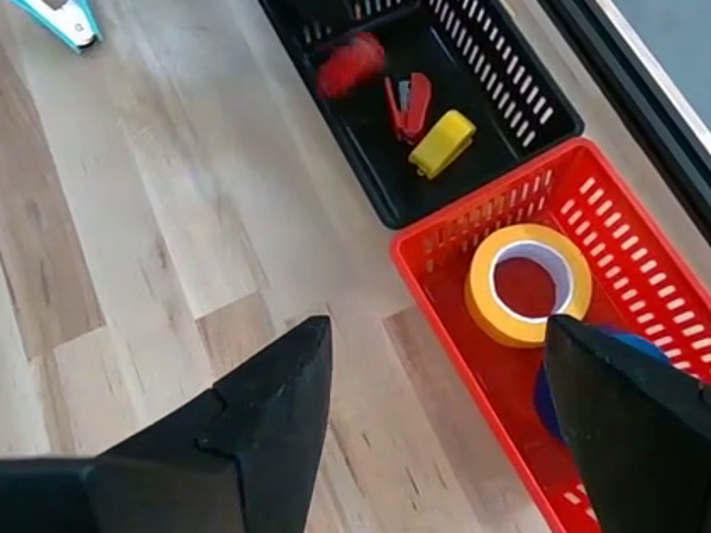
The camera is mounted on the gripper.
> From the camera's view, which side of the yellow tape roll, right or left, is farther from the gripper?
Right.
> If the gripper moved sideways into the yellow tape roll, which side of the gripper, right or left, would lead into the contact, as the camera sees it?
Right.
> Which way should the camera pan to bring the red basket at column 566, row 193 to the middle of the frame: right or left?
Right.
